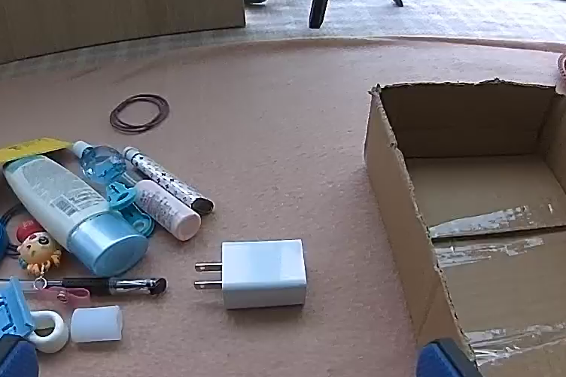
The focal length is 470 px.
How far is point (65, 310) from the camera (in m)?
0.270
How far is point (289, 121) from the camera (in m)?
0.375
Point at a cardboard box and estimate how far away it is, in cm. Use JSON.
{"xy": [530, 247], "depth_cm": 26.0}
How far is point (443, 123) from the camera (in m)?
0.304
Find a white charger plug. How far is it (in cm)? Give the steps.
Location: (262, 274)
Edges: (248, 241), (252, 307)
Size in pixels = √((252 - 248)² + (307 - 241)²) = 66 px
Real size ≈ 3.7 cm
Distance from the camera = focal length · real size / size in pixels = 470 · 3.7 / 66 = 26.3 cm
